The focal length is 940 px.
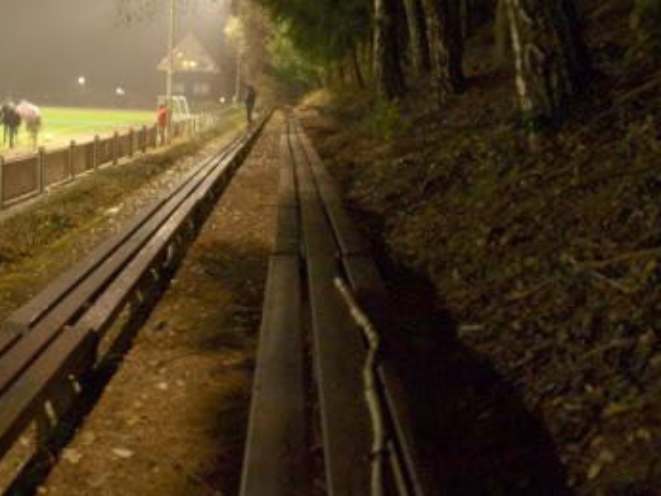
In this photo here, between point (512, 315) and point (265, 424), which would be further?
point (512, 315)

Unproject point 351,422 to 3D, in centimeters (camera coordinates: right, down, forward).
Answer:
(7, 59, 322)

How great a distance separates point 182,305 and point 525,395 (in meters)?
3.46

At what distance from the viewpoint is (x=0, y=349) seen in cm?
424

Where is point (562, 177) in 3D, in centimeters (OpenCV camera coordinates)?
(153, -47, 628)

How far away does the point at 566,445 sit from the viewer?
351 centimetres

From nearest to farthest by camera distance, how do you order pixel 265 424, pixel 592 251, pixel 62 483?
1. pixel 265 424
2. pixel 62 483
3. pixel 592 251

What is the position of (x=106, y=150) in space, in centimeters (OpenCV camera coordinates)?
(-513, -224, 2126)

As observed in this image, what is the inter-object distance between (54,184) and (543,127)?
11882 millimetres

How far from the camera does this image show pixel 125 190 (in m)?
15.3

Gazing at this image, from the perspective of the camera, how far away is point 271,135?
2659cm

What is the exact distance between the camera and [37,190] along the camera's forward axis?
15.9m

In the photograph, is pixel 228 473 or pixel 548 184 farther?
pixel 548 184

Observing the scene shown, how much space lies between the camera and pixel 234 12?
39589mm

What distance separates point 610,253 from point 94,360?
2.77 meters

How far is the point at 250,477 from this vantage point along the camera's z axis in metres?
2.84

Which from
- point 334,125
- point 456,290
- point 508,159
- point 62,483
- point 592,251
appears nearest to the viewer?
point 62,483

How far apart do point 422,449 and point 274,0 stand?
19.6 m

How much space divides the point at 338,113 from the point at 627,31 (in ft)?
52.7

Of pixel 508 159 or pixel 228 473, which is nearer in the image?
pixel 228 473

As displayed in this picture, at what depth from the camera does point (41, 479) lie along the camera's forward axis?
404 cm

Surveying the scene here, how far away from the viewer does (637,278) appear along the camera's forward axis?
4217mm

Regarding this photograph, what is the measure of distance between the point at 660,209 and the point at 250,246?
504 centimetres
